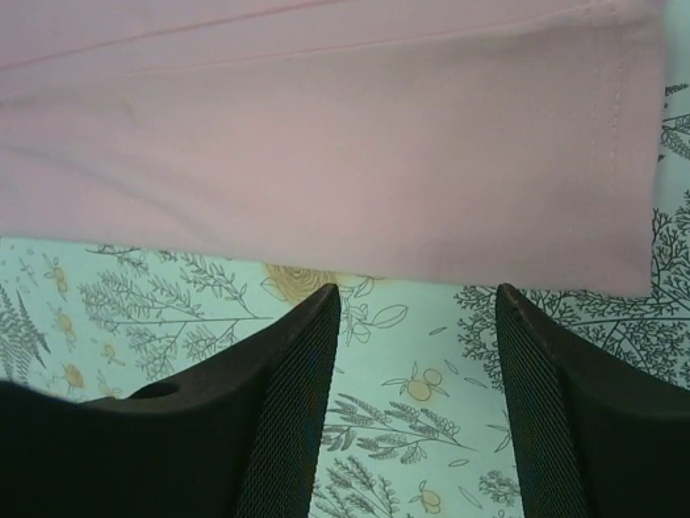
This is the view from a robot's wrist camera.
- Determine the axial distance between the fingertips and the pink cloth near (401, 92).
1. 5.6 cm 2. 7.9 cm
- 2.
